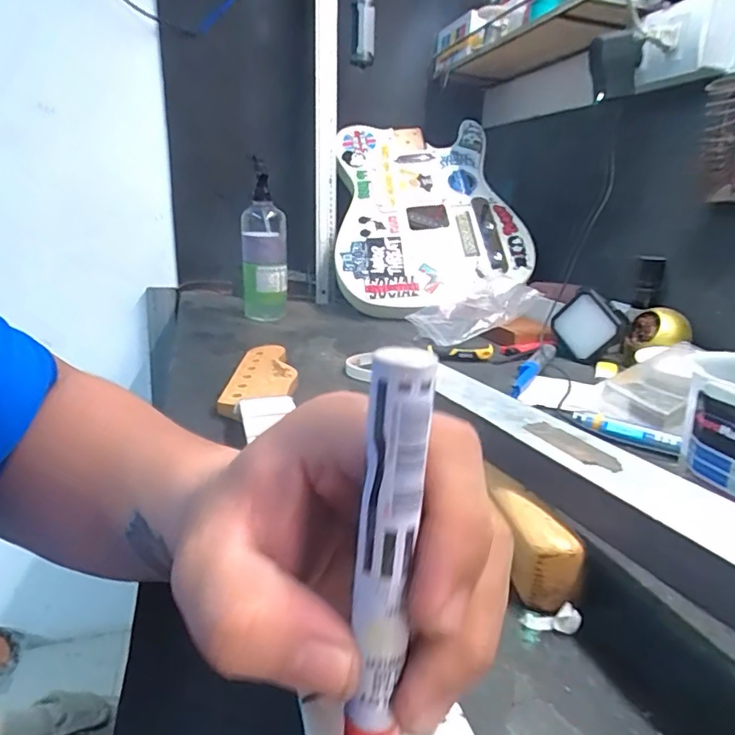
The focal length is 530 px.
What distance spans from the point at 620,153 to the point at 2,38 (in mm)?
976

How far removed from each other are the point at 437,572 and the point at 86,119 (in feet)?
3.26

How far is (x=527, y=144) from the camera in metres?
1.03

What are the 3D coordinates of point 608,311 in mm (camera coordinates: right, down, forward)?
(286, -66, 624)

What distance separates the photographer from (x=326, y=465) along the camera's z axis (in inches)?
5.89

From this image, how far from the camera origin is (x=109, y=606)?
3.675 feet

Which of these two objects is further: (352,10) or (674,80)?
(352,10)

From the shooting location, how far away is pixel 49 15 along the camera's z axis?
2.626 ft

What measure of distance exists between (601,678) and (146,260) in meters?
0.95

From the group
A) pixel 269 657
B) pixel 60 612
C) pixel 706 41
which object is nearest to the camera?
pixel 269 657

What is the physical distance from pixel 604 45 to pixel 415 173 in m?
0.39

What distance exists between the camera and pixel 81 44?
0.83 m

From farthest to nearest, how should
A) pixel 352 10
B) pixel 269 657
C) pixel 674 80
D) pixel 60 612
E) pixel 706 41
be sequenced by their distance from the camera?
pixel 60 612 > pixel 352 10 > pixel 674 80 > pixel 706 41 > pixel 269 657

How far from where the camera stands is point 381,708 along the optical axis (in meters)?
0.13

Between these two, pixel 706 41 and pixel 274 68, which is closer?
pixel 706 41

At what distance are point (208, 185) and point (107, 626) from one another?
3.094 feet

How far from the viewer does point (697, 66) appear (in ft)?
1.89

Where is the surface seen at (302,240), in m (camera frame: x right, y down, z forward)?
(-0.123, -0.240, 0.995)

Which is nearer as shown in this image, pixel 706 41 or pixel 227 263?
pixel 706 41

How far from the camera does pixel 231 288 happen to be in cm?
101.0

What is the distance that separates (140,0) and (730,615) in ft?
3.65

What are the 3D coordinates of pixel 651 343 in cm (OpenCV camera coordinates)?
(33.4, -2.9, 62.0)

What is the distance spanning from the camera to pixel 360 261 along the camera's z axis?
859 mm
